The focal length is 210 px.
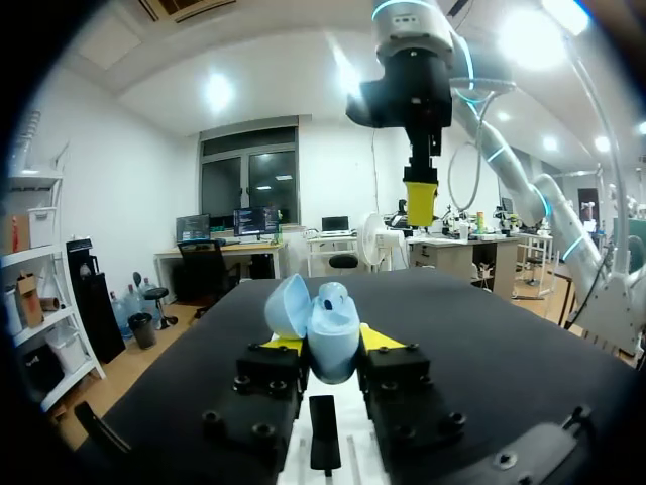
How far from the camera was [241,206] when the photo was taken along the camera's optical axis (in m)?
2.833

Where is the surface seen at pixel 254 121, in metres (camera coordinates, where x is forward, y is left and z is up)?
(2.587, 1.144, 1.842)

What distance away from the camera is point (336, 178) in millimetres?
2751

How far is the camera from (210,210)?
2806mm

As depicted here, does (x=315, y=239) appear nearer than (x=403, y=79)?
No

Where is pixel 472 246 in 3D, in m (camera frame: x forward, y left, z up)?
(1.504, -1.177, 0.008)

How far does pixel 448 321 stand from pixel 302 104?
2.843 meters

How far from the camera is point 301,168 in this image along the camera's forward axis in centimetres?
272.6

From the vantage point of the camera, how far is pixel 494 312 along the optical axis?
313 mm

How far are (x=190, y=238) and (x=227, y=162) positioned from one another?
1.307 meters

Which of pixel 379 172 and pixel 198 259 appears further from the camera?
pixel 379 172

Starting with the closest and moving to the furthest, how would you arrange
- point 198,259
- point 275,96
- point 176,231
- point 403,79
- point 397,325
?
point 403,79 < point 397,325 < point 198,259 < point 275,96 < point 176,231

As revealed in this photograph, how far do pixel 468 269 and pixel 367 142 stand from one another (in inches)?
84.17

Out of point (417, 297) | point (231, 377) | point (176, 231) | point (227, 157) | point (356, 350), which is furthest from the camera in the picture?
point (227, 157)

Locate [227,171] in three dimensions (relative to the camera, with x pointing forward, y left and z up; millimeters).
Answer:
(2774, 1577, 1137)

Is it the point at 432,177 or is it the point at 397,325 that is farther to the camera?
the point at 397,325

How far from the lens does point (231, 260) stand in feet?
6.949

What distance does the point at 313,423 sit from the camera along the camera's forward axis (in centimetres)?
12.6

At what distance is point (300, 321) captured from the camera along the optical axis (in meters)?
0.095

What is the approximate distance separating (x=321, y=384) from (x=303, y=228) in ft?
8.193

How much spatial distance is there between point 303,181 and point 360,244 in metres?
1.815

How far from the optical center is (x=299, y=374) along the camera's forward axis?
0.236ft

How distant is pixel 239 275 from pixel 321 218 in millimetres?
1318
